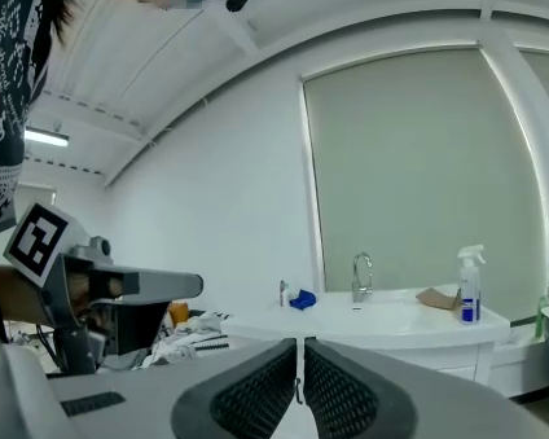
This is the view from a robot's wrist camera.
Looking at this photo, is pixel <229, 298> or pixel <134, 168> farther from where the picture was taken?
Of pixel <229, 298> and pixel <134, 168>, the one farther from the camera is pixel <134, 168>.
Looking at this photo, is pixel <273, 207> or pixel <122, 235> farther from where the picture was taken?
Between pixel <273, 207> and pixel <122, 235>, the one lying at greater depth is pixel <122, 235>.
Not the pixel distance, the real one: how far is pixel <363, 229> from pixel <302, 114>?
The segment joining pixel <363, 229> and pixel <302, 114> has a length of 0.98 metres.
